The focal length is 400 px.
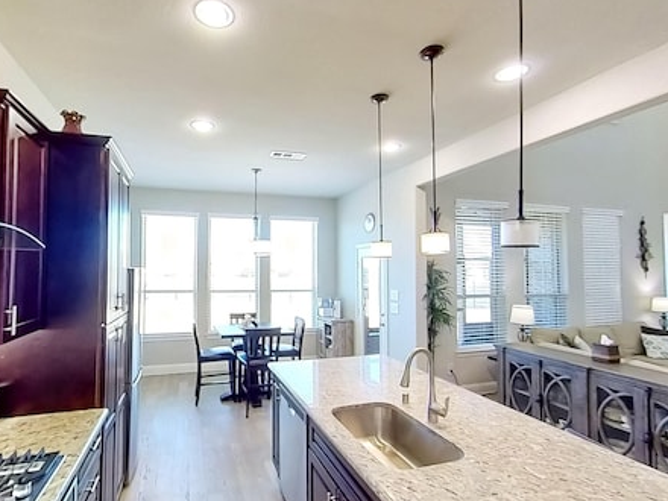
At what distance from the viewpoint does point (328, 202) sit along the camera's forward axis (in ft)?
24.8

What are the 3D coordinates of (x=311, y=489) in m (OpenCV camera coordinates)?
(-0.13, 1.29, 2.15)

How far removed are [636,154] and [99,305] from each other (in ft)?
27.2

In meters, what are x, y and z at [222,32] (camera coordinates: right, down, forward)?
(-0.64, -1.22, 2.21)

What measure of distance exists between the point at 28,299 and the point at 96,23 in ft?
4.89

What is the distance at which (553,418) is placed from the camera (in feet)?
13.8

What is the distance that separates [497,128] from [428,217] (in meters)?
1.65

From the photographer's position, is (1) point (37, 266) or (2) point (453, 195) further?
(2) point (453, 195)

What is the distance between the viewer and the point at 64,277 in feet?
6.62

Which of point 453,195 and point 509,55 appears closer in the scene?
point 509,55

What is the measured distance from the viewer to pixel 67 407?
6.51 ft

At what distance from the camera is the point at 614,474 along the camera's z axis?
1.54 meters

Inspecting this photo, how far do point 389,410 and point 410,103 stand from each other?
2366mm

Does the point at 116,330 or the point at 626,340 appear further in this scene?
the point at 626,340

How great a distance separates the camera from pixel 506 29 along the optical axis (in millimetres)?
2370

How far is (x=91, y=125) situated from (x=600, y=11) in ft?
12.4

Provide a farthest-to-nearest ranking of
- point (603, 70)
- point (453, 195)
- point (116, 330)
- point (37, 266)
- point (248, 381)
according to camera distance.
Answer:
point (453, 195) > point (248, 381) > point (603, 70) > point (116, 330) > point (37, 266)

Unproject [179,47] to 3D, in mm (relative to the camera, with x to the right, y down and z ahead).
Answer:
(-933, -1212, 2339)

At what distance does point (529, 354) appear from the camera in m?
4.40

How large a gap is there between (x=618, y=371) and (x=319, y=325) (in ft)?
15.0

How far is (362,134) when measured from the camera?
4.07 metres

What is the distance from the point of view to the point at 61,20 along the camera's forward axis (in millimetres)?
2006

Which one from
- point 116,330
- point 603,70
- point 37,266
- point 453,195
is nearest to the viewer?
point 37,266
